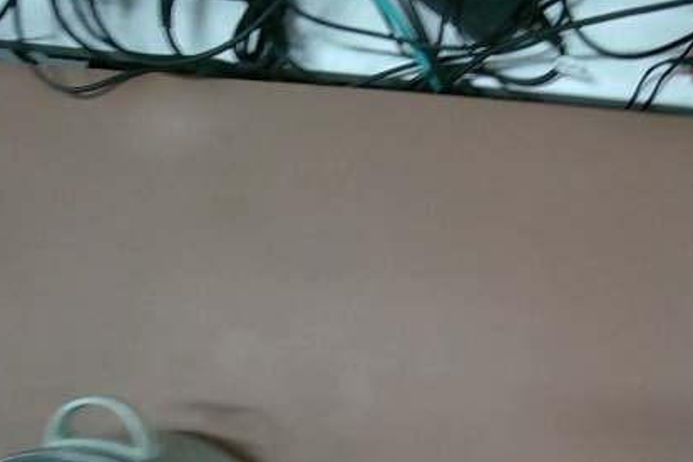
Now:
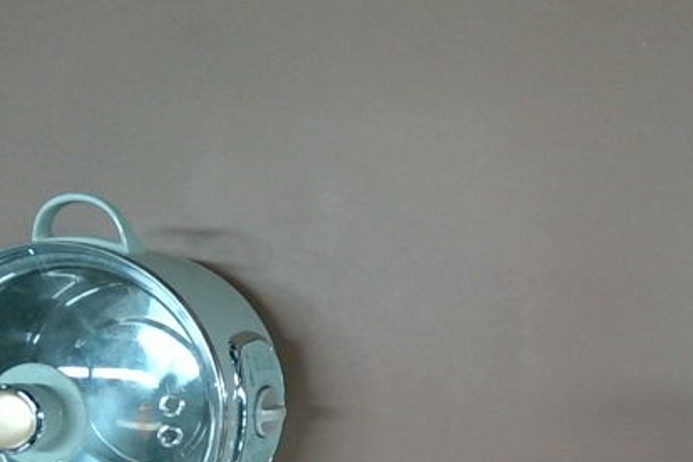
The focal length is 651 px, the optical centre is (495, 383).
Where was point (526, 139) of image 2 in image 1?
[564, 335]
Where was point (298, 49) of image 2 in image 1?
[337, 230]
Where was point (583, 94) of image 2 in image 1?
[625, 293]
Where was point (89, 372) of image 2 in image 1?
out of view
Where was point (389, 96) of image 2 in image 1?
[425, 282]
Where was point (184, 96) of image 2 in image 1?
[218, 269]
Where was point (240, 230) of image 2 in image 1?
[261, 407]
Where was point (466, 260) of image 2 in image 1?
[493, 455]
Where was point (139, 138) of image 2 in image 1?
[168, 308]
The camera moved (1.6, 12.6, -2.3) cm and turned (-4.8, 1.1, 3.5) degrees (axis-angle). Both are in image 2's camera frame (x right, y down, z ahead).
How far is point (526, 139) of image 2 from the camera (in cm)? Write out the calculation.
Match in image 1: (564, 335)
Lens distortion: small
With the camera's turn undone = (564, 335) rotated by (4.8, -1.1, -3.5) degrees = (547, 276)
Parallax in y = 276 - 139 = 137 px
Pixels from centre = 276 - 383 = -107 px
Depth = (focal length · move down - pixels from centre · move ahead) / parallax = (651 · 12.6 - (-107) · (-2.3)) / 137 = (8202.6 - 246.1) / 137 = 7956.5 / 137 = 58.1 cm
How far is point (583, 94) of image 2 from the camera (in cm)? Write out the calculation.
Match in image 1: (625, 293)
Lens distortion: small
With the camera's turn undone = (625, 293) rotated by (4.8, -1.1, -3.5) degrees = (607, 230)
Parallax in y = 230 - 94 = 136 px
Pixels from centre = 230 - 383 = -153 px
Depth = (focal length · move down - pixels from centre · move ahead) / parallax = (651 · 12.6 - (-153) · (-2.3)) / 136 = (8202.6 - 351.9) / 136 = 7850.7 / 136 = 57.7 cm
